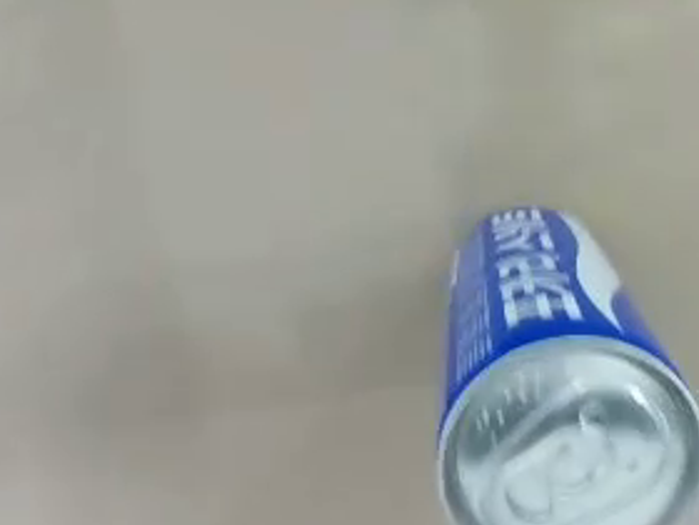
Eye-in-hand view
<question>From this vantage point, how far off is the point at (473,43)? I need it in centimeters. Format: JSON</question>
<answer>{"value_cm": 27.4}</answer>
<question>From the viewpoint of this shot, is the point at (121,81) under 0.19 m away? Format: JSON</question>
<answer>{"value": false}</answer>
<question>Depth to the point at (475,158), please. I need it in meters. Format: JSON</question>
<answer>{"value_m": 0.283}</answer>
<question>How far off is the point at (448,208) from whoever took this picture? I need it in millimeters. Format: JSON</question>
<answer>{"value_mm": 287}</answer>
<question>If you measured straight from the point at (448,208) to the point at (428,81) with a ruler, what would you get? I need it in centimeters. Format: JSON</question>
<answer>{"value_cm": 4.1}</answer>
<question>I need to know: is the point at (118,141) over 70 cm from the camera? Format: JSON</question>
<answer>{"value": false}</answer>
